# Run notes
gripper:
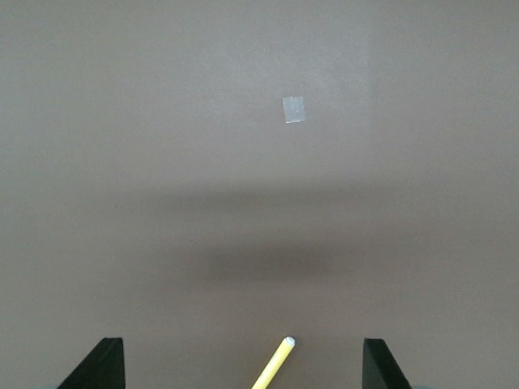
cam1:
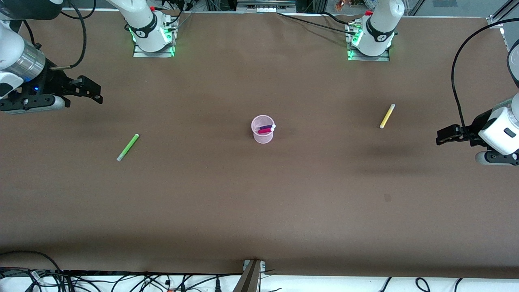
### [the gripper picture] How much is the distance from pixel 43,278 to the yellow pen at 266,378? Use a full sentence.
The distance separating pixel 43,278 and the yellow pen at 266,378 is roughly 0.322 m.

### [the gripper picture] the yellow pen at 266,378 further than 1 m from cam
No.

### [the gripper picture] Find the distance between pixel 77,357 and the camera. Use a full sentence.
From where the picture was taken, pixel 77,357 is about 0.551 m away.

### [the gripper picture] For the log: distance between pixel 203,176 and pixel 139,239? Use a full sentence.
Measured in 3D, the distance from pixel 203,176 to pixel 139,239 is 0.116 m.

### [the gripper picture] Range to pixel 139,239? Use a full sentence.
Relative to the camera, pixel 139,239 sits at a depth of 0.518 m.

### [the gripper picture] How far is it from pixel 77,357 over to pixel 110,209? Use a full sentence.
The estimated distance from pixel 110,209 to pixel 77,357 is 0.213 m.

